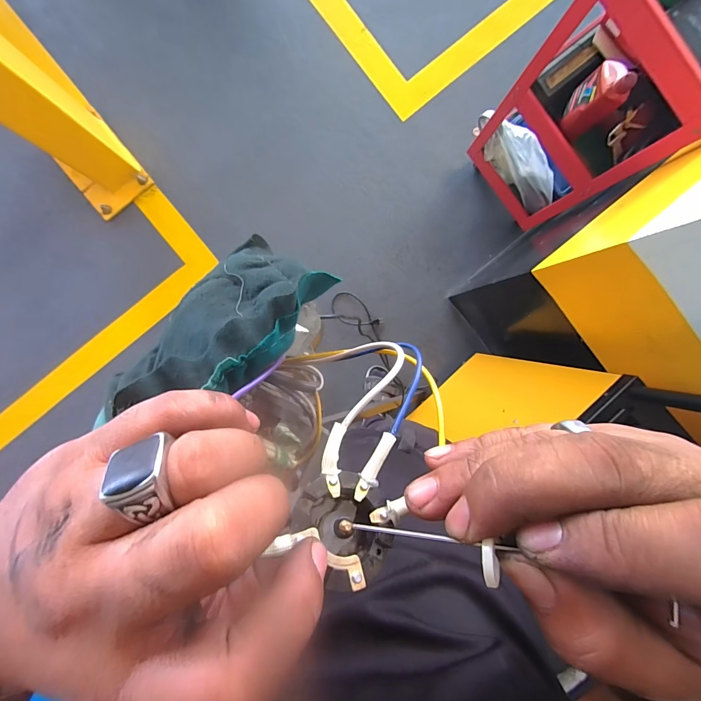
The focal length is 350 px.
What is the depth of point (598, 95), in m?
0.768
